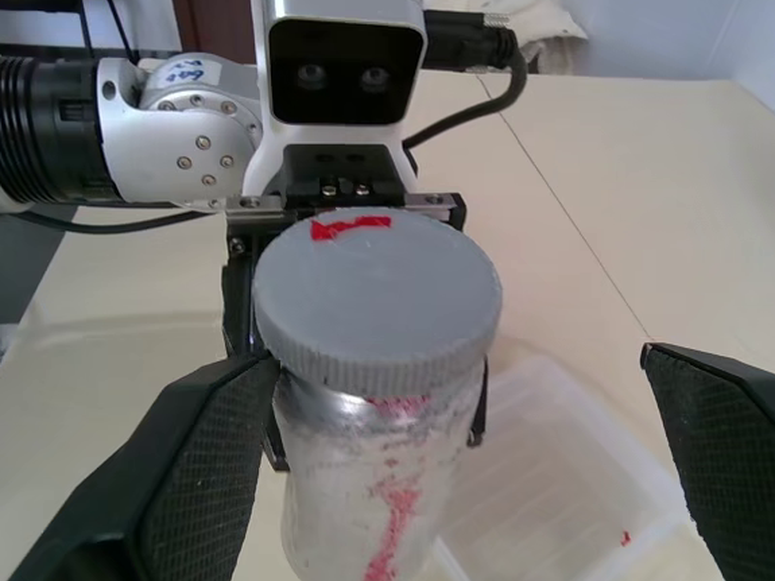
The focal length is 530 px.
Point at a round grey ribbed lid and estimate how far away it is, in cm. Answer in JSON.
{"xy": [379, 302], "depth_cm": 9.6}
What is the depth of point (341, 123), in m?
0.166
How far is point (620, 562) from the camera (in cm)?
26.8
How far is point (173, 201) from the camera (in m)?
0.231
